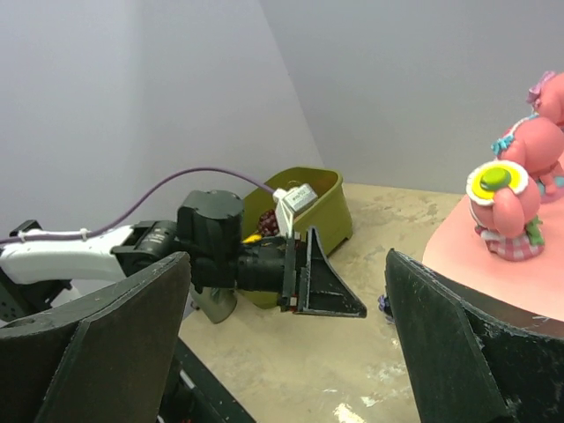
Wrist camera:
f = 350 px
Kindly provide the distance between pixel 511,298 and pixel 293,48. Answer in inches.
37.7in.
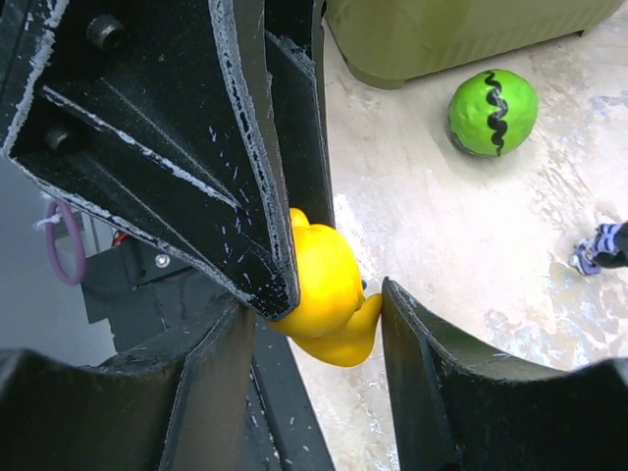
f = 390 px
Kindly provide the distance between pixel 605,315 and pixel 390,456. Answer in inches.
9.4in.
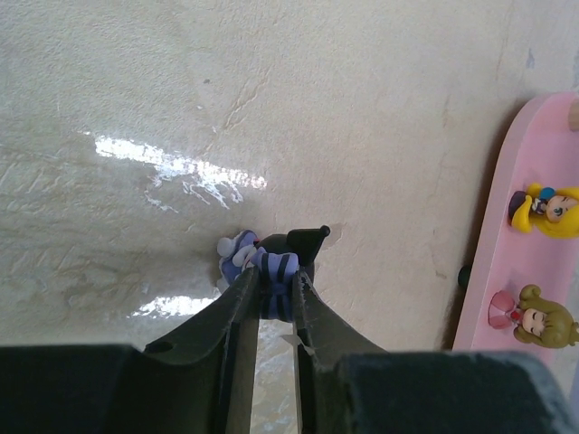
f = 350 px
Kindly provide the distance between pixel 402,146 and pixel 365,227. Answer in inches.
2.5in.
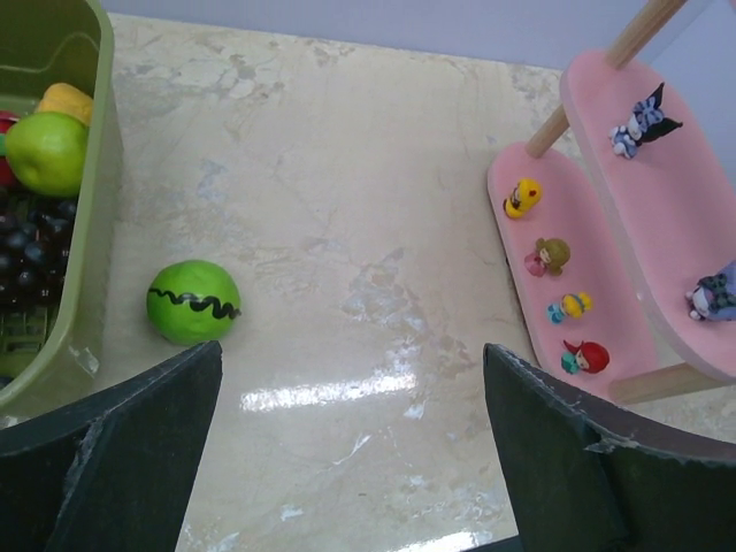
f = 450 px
Kindly provide the distance between pixel 148,236 and pixel 28,199. Answer in inches.
4.3in.
